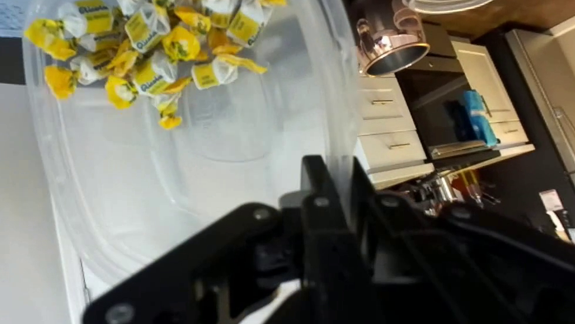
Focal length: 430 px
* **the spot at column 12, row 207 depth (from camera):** 151.5 centimeters
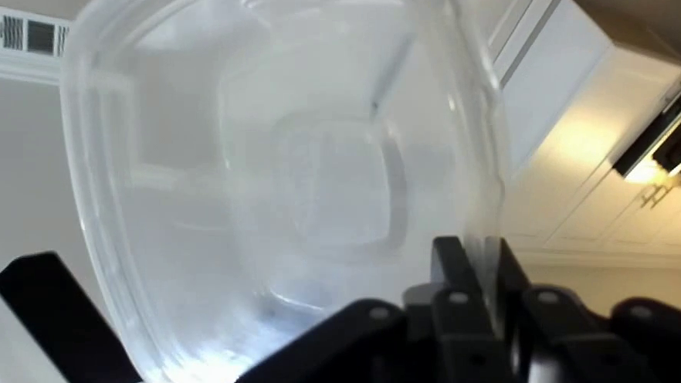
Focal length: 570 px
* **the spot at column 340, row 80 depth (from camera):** 22.3 centimeters
